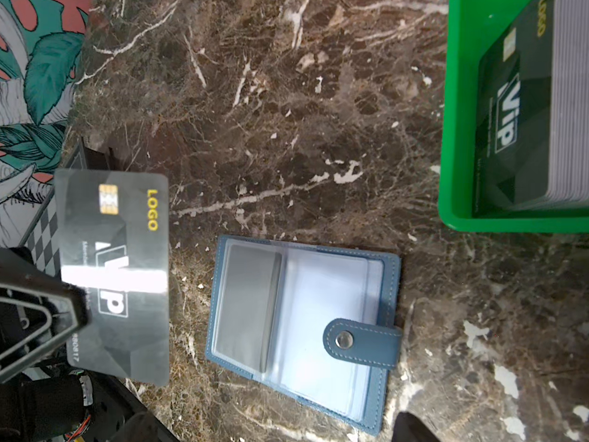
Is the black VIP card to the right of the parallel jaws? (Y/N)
N

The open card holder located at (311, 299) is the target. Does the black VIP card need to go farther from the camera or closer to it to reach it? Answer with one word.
farther

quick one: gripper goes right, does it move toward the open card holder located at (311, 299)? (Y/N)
Y

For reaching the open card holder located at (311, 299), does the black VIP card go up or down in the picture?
down

